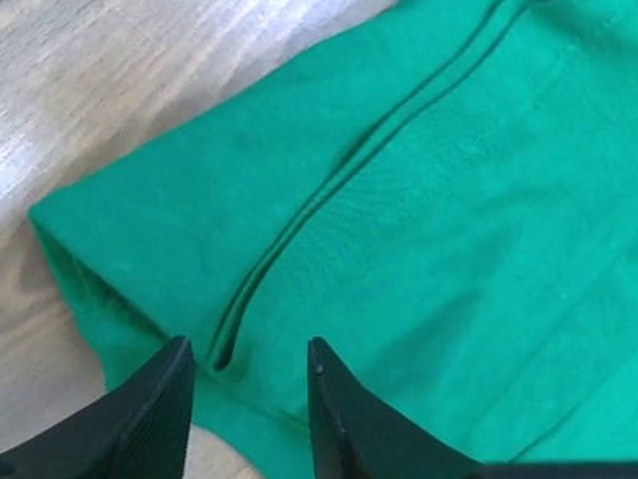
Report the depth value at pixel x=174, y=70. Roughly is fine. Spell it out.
Seven inches.

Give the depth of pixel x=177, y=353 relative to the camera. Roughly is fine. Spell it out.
Five inches.

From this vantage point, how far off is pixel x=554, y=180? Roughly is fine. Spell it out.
Eight inches.

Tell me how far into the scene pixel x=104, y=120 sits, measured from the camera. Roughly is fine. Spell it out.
Seven inches.

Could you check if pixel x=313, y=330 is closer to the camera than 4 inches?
Nope.

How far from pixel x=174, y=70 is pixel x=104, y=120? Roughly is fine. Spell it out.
One inch.

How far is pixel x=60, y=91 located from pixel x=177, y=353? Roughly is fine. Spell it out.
Three inches.

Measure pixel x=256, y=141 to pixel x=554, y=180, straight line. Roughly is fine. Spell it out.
Four inches.

